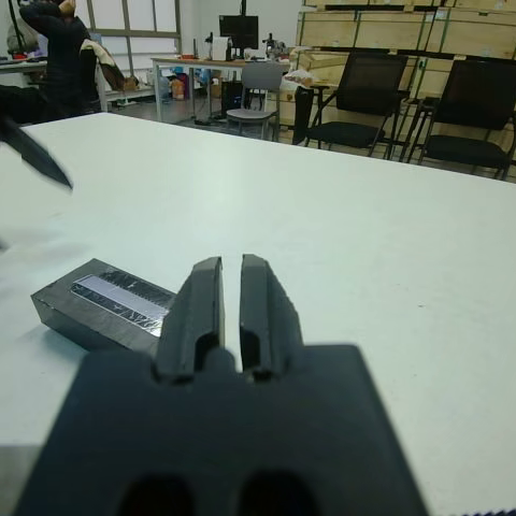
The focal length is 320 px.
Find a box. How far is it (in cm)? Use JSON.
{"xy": [105, 309], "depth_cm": 21.3}
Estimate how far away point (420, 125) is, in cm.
219.1
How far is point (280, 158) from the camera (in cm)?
58.4
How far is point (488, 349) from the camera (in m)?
0.223
